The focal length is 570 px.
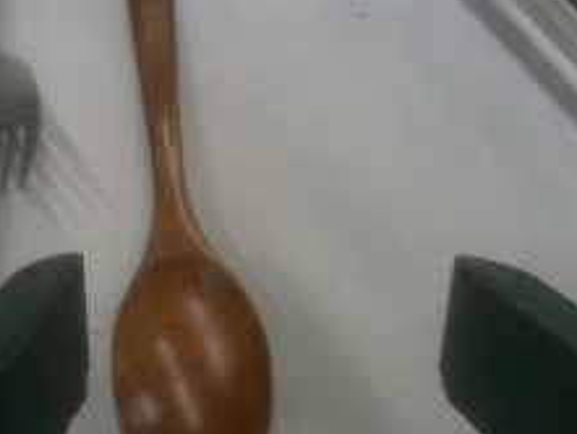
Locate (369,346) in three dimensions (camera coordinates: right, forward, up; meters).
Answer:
(0.022, 0.157, -0.036)

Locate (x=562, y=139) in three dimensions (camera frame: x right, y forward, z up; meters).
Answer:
(0.077, 0.175, 0.022)

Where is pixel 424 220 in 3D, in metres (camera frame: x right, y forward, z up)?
(0.038, 0.167, -0.001)

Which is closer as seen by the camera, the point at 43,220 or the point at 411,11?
the point at 43,220

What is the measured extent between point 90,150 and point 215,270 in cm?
5.7

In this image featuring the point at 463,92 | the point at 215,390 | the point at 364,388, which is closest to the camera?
the point at 215,390

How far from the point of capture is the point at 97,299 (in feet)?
0.508

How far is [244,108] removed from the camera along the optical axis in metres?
0.171

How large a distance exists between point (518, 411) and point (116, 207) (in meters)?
0.117

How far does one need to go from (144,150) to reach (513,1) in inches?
4.72

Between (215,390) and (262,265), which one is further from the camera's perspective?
(262,265)

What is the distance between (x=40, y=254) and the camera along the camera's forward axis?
0.156 m

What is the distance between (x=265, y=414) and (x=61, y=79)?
4.57 inches

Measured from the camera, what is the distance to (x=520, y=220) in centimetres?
16.9

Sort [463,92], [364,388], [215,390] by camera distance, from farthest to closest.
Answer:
[463,92], [364,388], [215,390]

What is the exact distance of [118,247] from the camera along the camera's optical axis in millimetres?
159

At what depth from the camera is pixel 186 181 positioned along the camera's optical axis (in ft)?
0.542

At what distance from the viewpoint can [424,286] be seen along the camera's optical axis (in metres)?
0.163

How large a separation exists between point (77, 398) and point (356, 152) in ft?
0.358

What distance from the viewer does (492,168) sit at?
0.172 metres

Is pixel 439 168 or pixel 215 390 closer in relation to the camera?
pixel 215 390

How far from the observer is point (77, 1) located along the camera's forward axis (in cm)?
17.6

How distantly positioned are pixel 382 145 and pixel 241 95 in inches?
1.73
